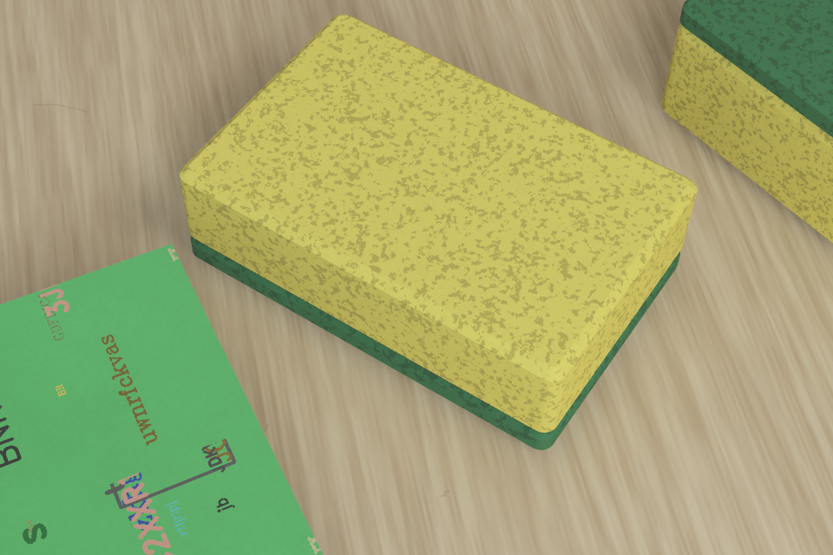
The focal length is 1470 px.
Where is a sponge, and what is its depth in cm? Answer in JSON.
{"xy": [439, 225], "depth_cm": 30.0}
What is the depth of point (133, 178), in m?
0.344
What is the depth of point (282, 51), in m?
0.370
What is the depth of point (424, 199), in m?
0.304
